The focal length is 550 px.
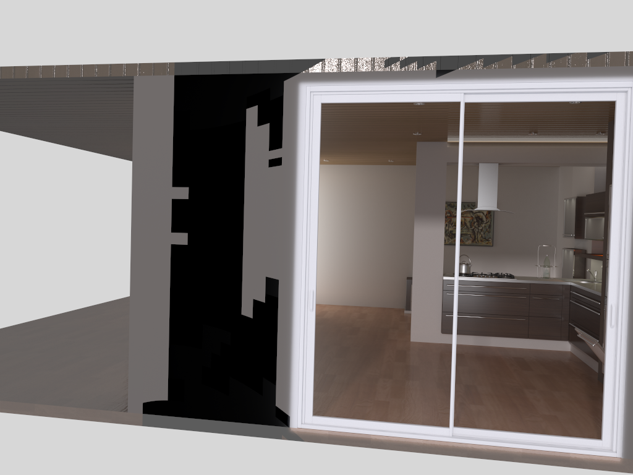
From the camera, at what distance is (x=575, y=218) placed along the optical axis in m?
7.74

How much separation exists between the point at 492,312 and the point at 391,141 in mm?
2625

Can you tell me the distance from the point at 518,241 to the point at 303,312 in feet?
22.8

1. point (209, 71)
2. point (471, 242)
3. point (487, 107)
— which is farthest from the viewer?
point (471, 242)

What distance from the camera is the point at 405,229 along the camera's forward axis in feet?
33.9

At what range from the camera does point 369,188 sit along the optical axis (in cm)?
1042

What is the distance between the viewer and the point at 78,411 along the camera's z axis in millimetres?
4506

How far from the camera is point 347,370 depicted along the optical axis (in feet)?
19.3

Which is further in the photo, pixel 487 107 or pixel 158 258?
pixel 487 107

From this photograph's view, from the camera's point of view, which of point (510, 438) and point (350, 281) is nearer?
point (510, 438)

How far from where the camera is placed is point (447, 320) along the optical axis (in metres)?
7.28

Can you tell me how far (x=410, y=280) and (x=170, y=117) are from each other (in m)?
6.41

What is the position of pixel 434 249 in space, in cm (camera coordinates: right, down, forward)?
(158, 16, 737)

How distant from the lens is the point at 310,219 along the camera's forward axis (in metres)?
4.17

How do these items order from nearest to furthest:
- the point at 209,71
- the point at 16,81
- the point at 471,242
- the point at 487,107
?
the point at 209,71 → the point at 16,81 → the point at 487,107 → the point at 471,242

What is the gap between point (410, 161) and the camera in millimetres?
9604

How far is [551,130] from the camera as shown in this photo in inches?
247

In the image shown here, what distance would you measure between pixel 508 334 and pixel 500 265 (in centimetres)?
312

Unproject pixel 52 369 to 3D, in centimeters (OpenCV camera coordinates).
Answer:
(-270, 135, 561)

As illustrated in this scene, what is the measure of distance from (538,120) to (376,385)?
319 cm

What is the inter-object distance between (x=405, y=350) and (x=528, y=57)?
4083mm

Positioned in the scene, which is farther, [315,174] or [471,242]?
[471,242]

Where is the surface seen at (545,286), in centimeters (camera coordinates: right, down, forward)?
(295, 63, 706)
